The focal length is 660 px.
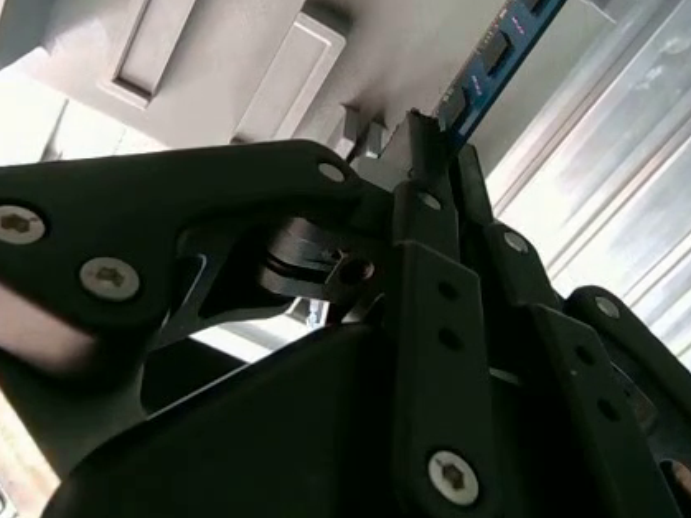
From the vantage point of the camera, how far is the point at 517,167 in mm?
248

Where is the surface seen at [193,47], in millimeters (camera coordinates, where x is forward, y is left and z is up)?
(222, 52, 73)

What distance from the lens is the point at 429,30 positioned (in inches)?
8.40

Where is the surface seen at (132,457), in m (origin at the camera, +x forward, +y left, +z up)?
(0.064, 0.020, -0.019)

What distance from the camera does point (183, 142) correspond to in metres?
0.24

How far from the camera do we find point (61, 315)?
7.2 centimetres

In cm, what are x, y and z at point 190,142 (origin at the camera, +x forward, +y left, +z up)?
(24.5, 5.8, 4.4)

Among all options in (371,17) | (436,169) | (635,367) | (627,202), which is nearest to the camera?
(635,367)

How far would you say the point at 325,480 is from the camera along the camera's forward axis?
7.0 cm

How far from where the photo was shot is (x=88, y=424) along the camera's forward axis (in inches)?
2.96

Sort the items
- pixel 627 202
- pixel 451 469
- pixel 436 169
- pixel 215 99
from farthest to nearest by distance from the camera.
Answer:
pixel 627 202 → pixel 215 99 → pixel 436 169 → pixel 451 469

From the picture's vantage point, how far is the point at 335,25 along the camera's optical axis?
0.681 feet

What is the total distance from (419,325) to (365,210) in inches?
1.49

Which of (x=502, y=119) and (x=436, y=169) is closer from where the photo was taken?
(x=436, y=169)

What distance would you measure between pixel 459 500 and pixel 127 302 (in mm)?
42

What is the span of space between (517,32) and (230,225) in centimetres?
9.1

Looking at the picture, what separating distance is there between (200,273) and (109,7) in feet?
0.51

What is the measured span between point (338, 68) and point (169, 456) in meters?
0.18

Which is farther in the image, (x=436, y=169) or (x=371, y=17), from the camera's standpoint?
(x=371, y=17)

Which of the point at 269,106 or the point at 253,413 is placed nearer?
the point at 253,413

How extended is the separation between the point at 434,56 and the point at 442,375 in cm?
16.3

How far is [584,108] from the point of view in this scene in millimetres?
232

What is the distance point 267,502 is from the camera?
0.215 ft
